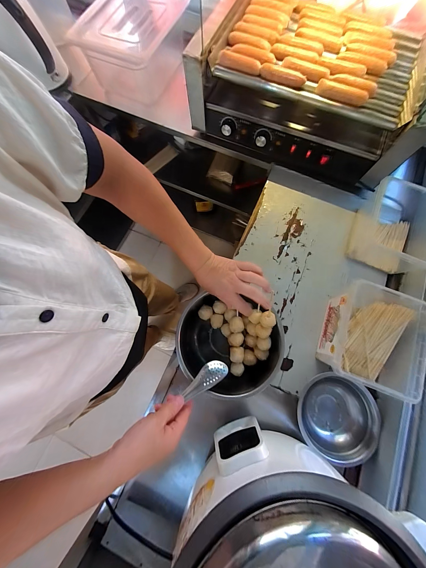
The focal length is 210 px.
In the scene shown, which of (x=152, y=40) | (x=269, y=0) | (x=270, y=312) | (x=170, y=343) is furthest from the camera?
(x=170, y=343)

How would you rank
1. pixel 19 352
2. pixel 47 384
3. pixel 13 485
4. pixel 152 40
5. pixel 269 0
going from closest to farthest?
pixel 19 352 < pixel 47 384 < pixel 13 485 < pixel 269 0 < pixel 152 40

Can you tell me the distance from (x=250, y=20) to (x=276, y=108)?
214 millimetres

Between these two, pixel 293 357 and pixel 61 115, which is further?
pixel 293 357

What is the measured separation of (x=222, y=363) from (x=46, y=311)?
301 mm

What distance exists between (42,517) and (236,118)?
0.835 meters

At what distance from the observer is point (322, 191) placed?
0.625m

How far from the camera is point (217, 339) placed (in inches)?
21.40

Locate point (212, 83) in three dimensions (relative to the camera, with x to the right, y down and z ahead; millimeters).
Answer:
(-2, -530, 519)

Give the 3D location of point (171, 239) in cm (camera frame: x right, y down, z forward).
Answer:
(-7.7, -8.6, 38.8)

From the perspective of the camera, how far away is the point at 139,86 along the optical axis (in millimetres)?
675

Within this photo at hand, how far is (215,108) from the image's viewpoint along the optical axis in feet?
1.838

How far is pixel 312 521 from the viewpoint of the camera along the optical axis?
252 millimetres

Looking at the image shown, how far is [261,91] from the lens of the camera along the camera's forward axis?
0.527 metres

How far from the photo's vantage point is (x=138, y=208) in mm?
348

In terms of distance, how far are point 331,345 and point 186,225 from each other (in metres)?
0.391

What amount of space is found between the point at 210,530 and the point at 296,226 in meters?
0.607

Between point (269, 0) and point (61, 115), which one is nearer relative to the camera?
point (61, 115)

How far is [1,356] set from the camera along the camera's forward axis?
0.187m

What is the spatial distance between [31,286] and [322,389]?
0.577m

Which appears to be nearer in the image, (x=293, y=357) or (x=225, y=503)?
(x=225, y=503)

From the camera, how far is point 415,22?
0.543m

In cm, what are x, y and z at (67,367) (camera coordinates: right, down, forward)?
(-15.8, 8.7, 24.2)
